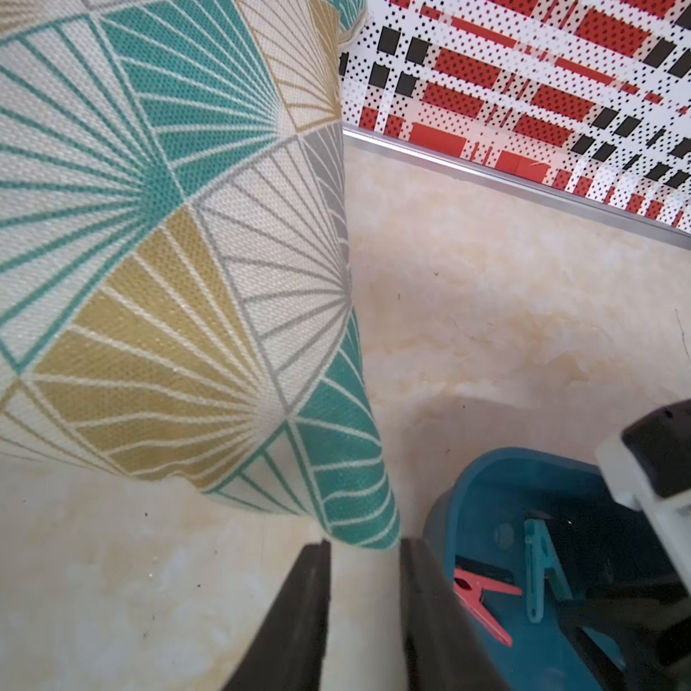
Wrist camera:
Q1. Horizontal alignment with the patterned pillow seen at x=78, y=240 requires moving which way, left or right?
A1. left

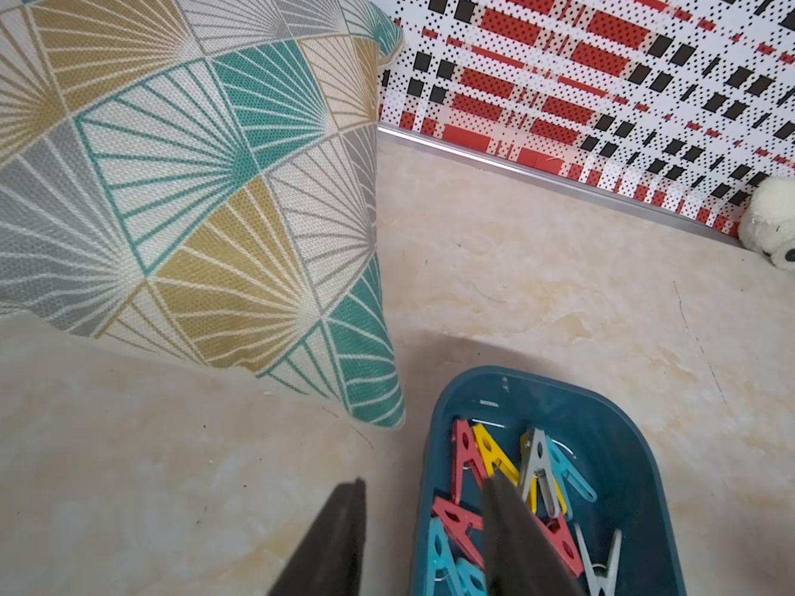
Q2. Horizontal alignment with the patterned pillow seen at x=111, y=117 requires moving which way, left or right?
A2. left

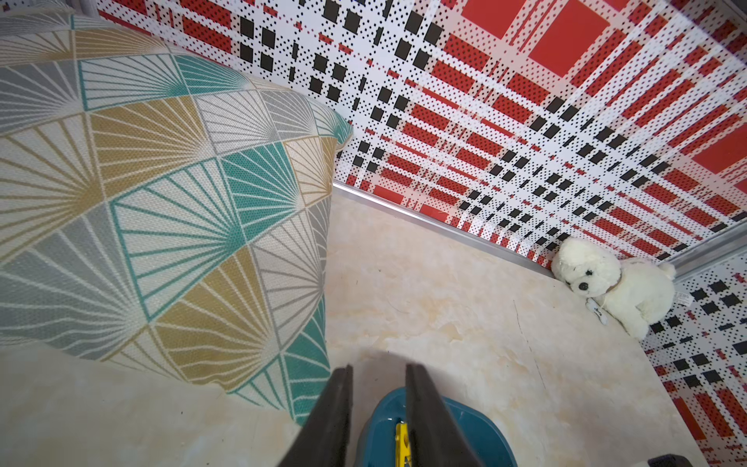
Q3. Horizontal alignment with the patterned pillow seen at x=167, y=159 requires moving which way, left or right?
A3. left

